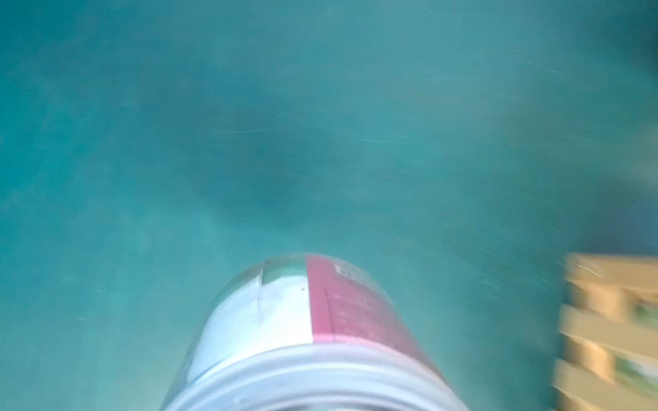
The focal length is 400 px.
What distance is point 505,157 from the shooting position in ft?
1.029

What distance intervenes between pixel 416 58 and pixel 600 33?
15.7 centimetres

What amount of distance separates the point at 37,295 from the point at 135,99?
0.134 m

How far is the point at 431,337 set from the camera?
297 millimetres

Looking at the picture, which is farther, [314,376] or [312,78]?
[312,78]

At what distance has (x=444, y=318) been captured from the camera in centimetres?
29.9

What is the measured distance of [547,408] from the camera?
1.017ft

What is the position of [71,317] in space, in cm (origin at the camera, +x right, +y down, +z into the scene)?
(-16.7, 6.8, 25.4)

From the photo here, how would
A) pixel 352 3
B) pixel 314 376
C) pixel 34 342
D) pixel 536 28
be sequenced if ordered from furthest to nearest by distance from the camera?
1. pixel 536 28
2. pixel 352 3
3. pixel 34 342
4. pixel 314 376

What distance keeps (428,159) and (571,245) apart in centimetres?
13.2

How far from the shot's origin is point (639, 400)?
250 millimetres

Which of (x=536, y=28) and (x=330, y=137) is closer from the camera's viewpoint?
(x=330, y=137)

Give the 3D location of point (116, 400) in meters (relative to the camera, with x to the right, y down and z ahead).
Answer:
(-0.139, 0.119, 0.256)

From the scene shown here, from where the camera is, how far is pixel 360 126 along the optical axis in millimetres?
296

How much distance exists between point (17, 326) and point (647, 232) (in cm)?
46.5

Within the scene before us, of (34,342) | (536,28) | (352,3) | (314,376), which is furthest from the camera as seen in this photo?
(536,28)

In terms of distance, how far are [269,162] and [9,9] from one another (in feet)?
0.626

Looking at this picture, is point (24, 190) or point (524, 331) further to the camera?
point (524, 331)

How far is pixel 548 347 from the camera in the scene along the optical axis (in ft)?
1.025

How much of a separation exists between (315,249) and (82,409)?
0.179 m

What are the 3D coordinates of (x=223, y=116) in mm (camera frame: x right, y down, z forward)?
(-74, -57, 279)

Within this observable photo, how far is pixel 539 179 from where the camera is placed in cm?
31.8

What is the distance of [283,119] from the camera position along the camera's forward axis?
286 mm
